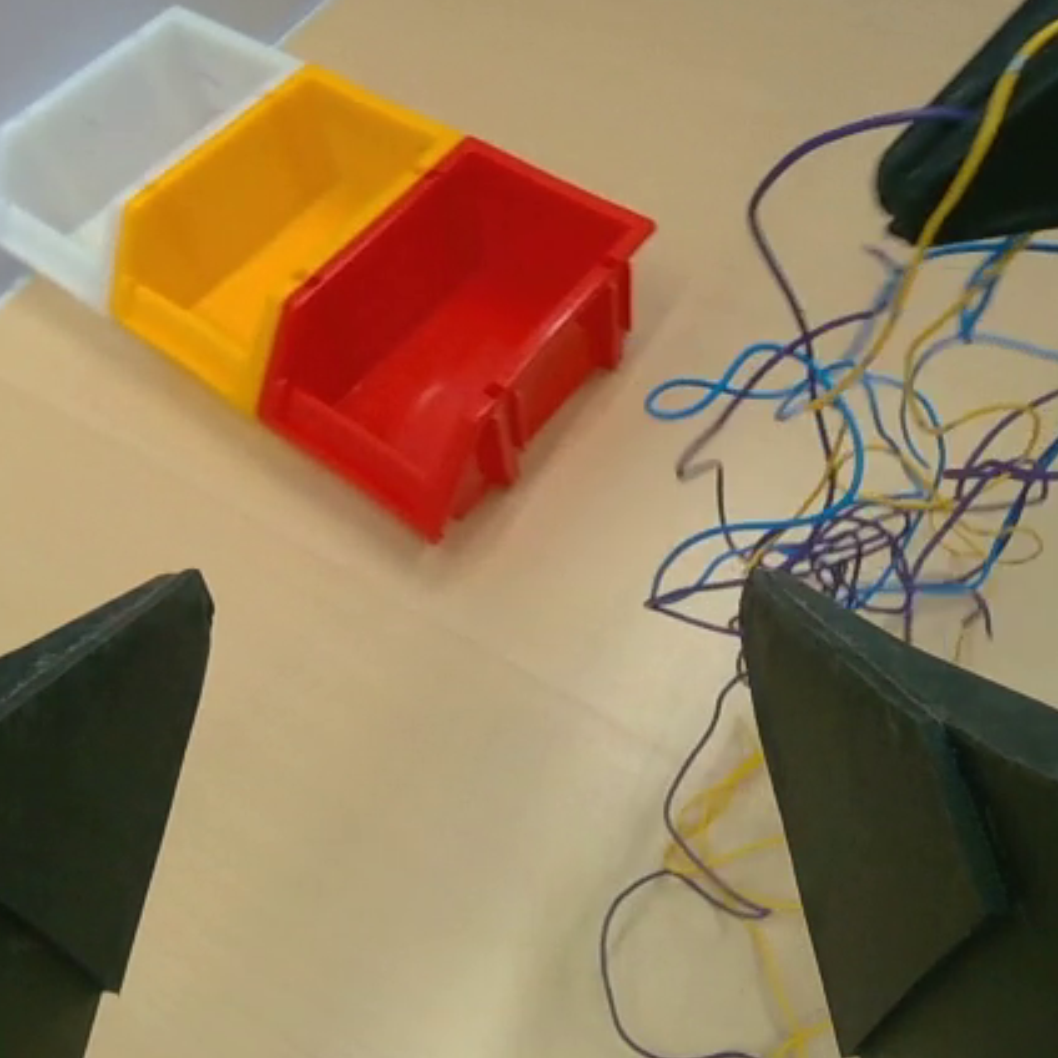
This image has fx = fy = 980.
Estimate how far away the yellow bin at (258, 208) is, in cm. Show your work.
Physical span: about 18.1 cm
Edges: (160, 349), (356, 87)
Apparent span = sqrt((356 - 160)^2 + (349 - 87)^2) = 327 px
Depth = focal length * physical span / apparent span = 980 * 18.1 / 327 = 54.2 cm
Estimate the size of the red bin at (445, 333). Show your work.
Physical span: about 18.1 cm
Edges: (332, 465), (578, 190)
Apparent span = sqrt((578 - 332)^2 + (465 - 190)^2) = 369 px
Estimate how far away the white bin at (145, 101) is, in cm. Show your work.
Physical span: about 18.5 cm
Edges: (20, 259), (209, 20)
Apparent span = sqrt((209 - 20)^2 + (259 - 20)^2) = 305 px
Depth = focal length * physical span / apparent span = 980 * 18.5 / 305 = 59.4 cm
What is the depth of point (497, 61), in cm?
66.9
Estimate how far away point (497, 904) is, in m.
0.39
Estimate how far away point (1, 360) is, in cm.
56.9
